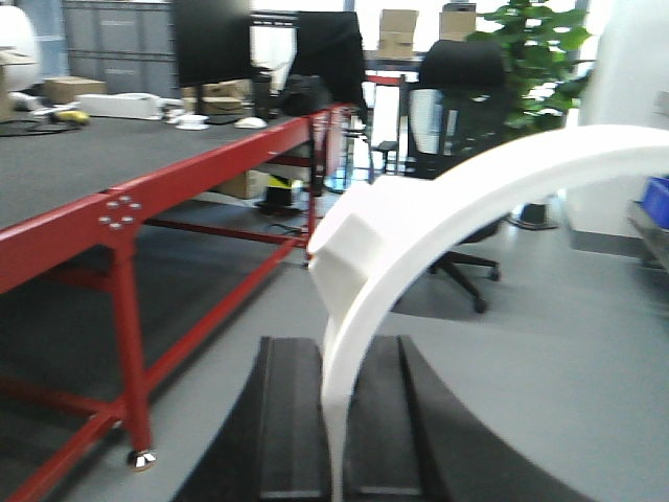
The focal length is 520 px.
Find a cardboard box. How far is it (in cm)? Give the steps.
Pixel: (398, 21)
Edge pixels: (380, 32), (413, 35)
Apparent size = sqrt((413 - 380)^2 + (35 - 32)^2) = 33 px
Physical size ≈ 20.6 cm
Depth = focal length * physical size / apparent size = 520 * 20.6 / 33 = 324.6 cm
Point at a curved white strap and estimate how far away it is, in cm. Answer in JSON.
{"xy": [387, 229], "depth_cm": 9.2}
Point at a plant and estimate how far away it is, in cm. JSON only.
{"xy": [537, 37], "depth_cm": 293.6}
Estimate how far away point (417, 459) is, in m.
0.08
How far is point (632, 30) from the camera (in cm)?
238.4
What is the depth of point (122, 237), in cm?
123.9
